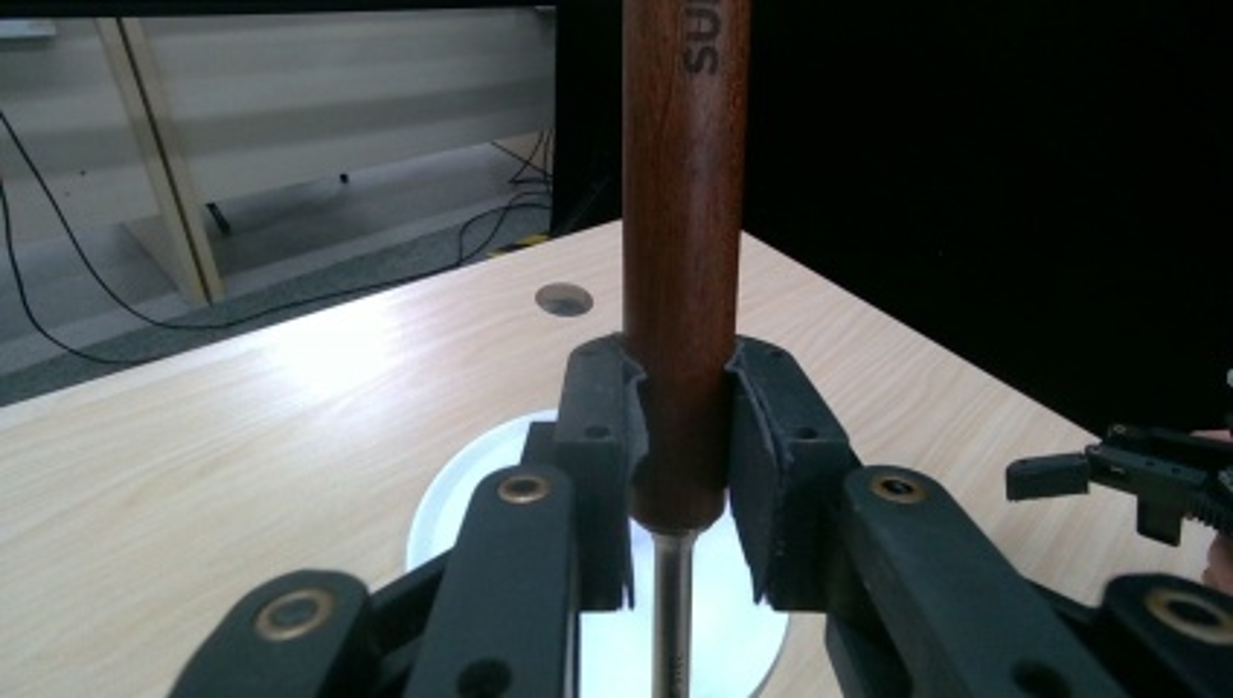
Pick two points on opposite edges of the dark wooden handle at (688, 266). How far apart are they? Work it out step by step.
Physical size ≈ 1.6 cm
Opposite edges: (626, 266), (737, 266)
Size in the image = 737 - 626 = 111 px
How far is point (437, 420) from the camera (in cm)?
41.6
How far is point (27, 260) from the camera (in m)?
1.44
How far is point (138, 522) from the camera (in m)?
0.33
